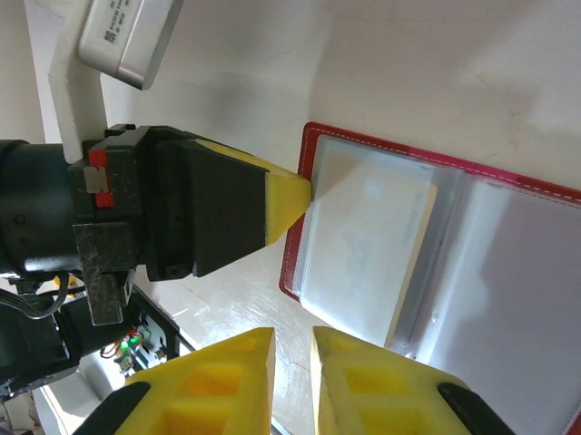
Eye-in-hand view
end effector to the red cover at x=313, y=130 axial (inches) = 5
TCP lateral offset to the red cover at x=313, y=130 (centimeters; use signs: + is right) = 1
